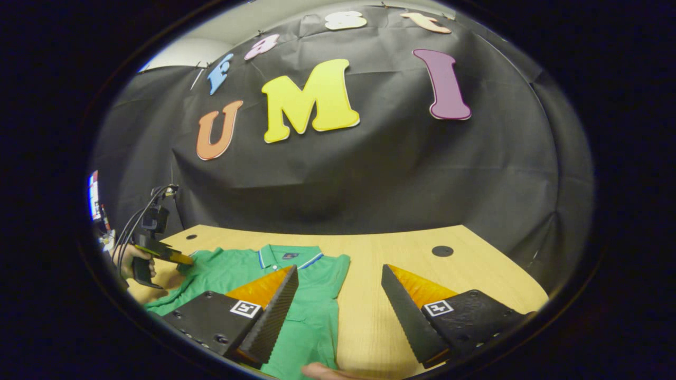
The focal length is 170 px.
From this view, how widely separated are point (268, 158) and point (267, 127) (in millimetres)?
125

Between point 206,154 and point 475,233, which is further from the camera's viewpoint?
point 206,154

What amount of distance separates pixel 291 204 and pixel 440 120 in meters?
0.56

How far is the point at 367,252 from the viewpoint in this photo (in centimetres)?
39.1

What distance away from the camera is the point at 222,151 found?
0.56m

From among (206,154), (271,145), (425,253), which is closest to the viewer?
(425,253)

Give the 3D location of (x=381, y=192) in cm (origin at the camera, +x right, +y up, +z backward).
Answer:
(12.4, 0.8, -48.7)

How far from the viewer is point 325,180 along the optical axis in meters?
0.51

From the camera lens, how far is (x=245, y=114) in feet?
1.73

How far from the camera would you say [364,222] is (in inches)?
20.69

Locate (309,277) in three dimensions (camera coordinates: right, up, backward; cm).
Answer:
(-5.9, -18.5, -29.2)

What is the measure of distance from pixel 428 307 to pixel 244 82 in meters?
0.93

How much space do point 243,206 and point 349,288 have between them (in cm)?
52.8

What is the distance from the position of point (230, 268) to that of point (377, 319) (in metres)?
0.34

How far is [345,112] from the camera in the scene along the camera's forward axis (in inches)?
17.44

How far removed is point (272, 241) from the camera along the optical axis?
476mm

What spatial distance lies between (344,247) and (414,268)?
19.3cm

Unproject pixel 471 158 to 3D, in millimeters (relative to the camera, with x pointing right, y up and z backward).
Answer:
(402, 127, -389)

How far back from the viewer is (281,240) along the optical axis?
19.25 inches

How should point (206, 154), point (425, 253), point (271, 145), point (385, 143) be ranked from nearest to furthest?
point (425, 253), point (385, 143), point (271, 145), point (206, 154)

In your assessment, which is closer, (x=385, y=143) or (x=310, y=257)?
(x=310, y=257)

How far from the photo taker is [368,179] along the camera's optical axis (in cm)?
48.3
